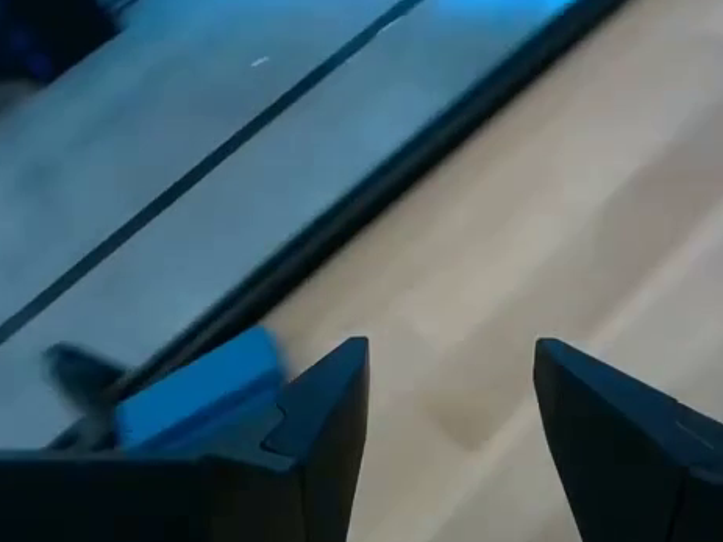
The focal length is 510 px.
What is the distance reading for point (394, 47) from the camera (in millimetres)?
1767

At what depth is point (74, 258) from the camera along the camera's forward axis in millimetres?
1679

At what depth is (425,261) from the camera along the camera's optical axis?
0.304 m

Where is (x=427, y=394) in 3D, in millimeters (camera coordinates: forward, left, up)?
(265, -35, -65)

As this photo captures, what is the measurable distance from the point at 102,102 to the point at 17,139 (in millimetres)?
382

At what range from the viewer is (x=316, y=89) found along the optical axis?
1766 mm

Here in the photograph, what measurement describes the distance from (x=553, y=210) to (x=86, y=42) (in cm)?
262.2

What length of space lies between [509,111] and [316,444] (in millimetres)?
323

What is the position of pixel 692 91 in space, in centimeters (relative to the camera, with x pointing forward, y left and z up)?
(30.5, -20.9, 11.4)

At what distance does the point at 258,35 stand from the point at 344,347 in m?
2.201

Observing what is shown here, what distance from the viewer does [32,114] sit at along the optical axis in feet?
7.227

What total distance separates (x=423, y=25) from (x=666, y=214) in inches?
68.08

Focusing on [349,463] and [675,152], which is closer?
[349,463]

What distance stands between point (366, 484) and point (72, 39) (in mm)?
2637

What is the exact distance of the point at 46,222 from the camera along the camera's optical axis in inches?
71.39

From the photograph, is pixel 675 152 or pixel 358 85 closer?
pixel 675 152

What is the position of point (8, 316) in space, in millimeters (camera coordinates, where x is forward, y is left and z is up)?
(1635, 1099, -142)

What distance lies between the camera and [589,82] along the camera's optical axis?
333 millimetres

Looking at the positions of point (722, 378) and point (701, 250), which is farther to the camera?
point (701, 250)

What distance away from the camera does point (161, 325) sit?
1.441 metres

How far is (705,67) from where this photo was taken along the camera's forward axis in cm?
31.1

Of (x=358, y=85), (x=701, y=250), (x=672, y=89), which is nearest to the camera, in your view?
(x=701, y=250)

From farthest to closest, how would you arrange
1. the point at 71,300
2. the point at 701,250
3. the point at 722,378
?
1. the point at 71,300
2. the point at 701,250
3. the point at 722,378
